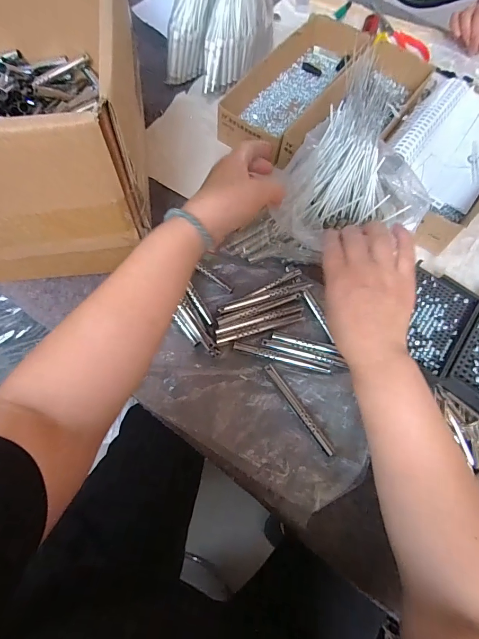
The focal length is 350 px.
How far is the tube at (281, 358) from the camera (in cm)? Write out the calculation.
Edges: (233, 344), (331, 372)
Real size ~ 11.4 cm
Apparent size = sqrt((331 - 233)**2 + (372 - 344)**2) = 102 px
Depth = focal length * real size / apparent size = 350 * 11.4 / 102 = 39.1 cm
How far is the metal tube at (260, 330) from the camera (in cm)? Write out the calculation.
Edges: (216, 342), (303, 317)
Real size ~ 10.5 cm
Apparent size = sqrt((303 - 216)**2 + (342 - 317)**2) = 91 px
Depth = focal length * real size / apparent size = 350 * 10.5 / 91 = 40.4 cm
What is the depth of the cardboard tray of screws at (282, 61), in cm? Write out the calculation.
Edges: (340, 22), (230, 147)
Real size ~ 26.2 cm
Apparent size = sqrt((340 - 230)**2 + (147 - 22)**2) = 167 px
Depth = focal length * real size / apparent size = 350 * 26.2 / 167 = 54.9 cm
